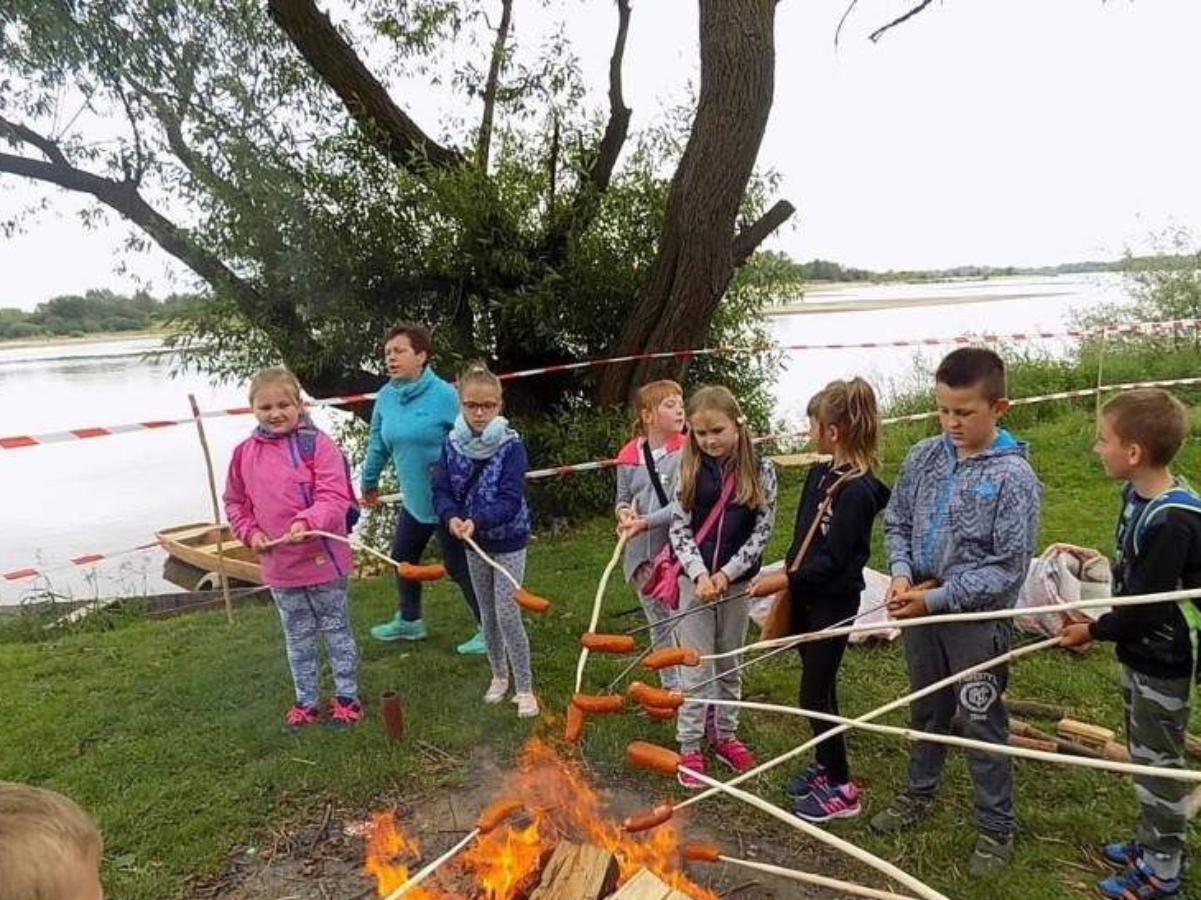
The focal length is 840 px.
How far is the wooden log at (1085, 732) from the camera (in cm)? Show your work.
Endpoints: (1055, 725), (1114, 739)
Real span ≈ 30.8 cm
Apparent span = √((1114 − 1055)² + (739 − 725)²) = 61 px
Distance = focal length × real span / apparent span = 840 × 30.8 / 61 = 424.1 cm
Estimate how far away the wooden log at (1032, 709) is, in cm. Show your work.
Endpoints: (1006, 705), (1066, 715)
Real span ≈ 33.3 cm
Apparent span = √((1066 − 1006)² + (715 − 705)²) = 61 px
Distance = focal length × real span / apparent span = 840 × 33.3 / 61 = 458.6 cm
